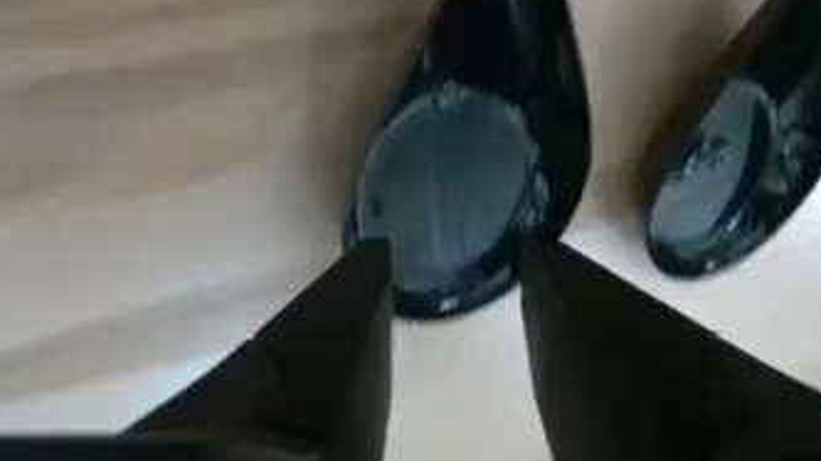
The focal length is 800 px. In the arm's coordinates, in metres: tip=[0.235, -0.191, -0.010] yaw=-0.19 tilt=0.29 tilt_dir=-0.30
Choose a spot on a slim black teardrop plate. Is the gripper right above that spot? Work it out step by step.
Slim black teardrop plate: at (479, 154)
Where the gripper would land: (391, 179)
Gap right in the image ≈ 0.017 m
Gap up in the image ≈ 0.003 m
Image right, in the arm's axes = (cos(yaw), sin(yaw)) = (cos(-0.19), sin(-0.19)) = (0.982, -0.189)
Image up, in the arm's axes = (-sin(yaw), cos(yaw)) = (0.189, 0.982)
Move = gap right · image right + gap up · image up = 0.017 · (0.982, -0.189) + 0.003 · (0.189, 0.982) = (0.017, 0.000) m
Goal = tip + move = (0.235, -0.191) + (0.017, 0.000) = (0.252, -0.191) m
Length of the move = √(0.017² + 0.000²) = 0.017 m
Lined up (within 0.02 m)? 0.017 < 0.02, so yes
